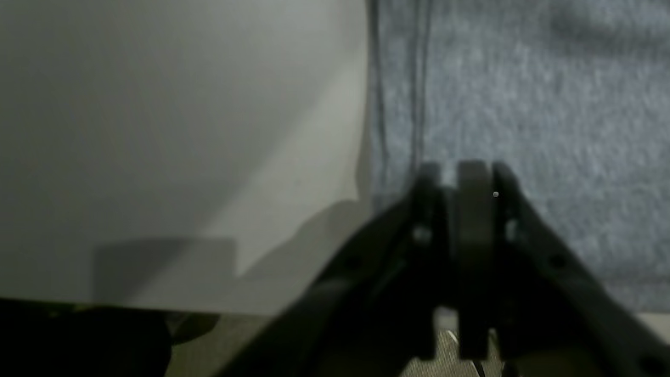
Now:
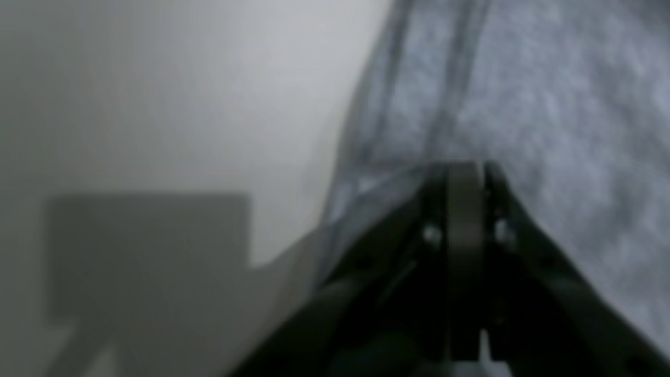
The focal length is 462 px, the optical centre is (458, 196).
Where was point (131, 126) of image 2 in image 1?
out of view
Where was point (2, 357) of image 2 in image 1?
out of view
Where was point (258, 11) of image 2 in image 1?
out of view
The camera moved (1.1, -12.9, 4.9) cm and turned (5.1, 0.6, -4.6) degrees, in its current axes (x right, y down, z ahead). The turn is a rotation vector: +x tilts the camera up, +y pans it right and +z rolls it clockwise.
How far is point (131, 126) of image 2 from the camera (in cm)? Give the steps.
Match in image 1: out of view, so can't triangulate
Depth ≈ 11.2 cm
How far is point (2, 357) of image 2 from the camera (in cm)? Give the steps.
Match in image 1: out of view, so can't triangulate
Depth ≈ 11.4 cm
